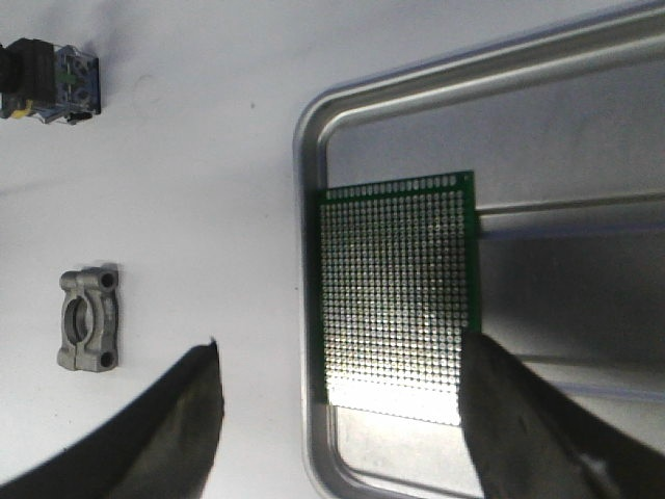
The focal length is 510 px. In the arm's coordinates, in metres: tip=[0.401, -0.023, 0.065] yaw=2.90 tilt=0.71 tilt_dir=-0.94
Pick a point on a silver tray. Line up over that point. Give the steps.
Silver tray: pixel (313, 134)
Going straight down, the gripper lands at: (440, 346)
Offset right in the image ≈ -0.045 m
Offset up in the image ≈ 0.075 m
Image right, in the arm's axes = (cos(yaw), sin(yaw)) = (cos(2.90), sin(2.90)) = (-0.971, 0.239)
Image up, in the arm's axes = (-sin(yaw), cos(yaw)) = (-0.239, -0.971)
Move = offset right × image right + offset up × image up = -0.045 × (-0.971, 0.239) + 0.075 × (-0.239, -0.971) = (0.026, -0.084) m
New position = tip + move = (0.401, -0.023) + (0.026, -0.084) = (0.427, -0.107) m
Distance to move = √(0.026² + (-0.084)²) = 0.088 m
Lined up before moving (within 0.02 m)? 0.088 ≥ 0.02, so no
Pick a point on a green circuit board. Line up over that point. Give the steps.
Green circuit board: pixel (398, 296)
Going straight down, the gripper lands at: (440, 346)
Offset right in the image ≈ -0.014 m
Offset up in the image ≈ 0.015 m
Image right, in the arm's axes = (cos(yaw), sin(yaw)) = (cos(2.90), sin(2.90)) = (-0.971, 0.239)
Image up, in the arm's axes = (-sin(yaw), cos(yaw)) = (-0.239, -0.971)
Move = offset right × image right + offset up × image up = -0.014 × (-0.971, 0.239) + 0.015 × (-0.239, -0.971) = (0.010, -0.018) m
New position = tip + move = (0.401, -0.023) + (0.010, -0.018) = (0.411, -0.041) m
Distance to move = √(0.010² + (-0.018)²) = 0.021 m
Lined up before moving (within 0.02 m)? 0.021 ≥ 0.02, so no
